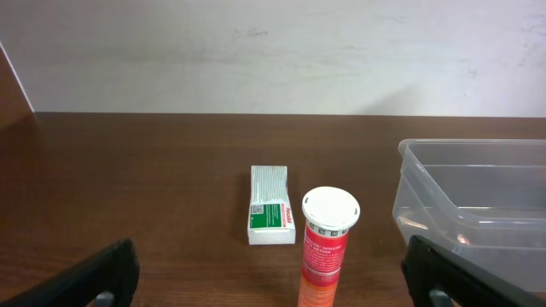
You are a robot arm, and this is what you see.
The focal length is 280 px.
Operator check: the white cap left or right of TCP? right
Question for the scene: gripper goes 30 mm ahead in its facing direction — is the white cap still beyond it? yes
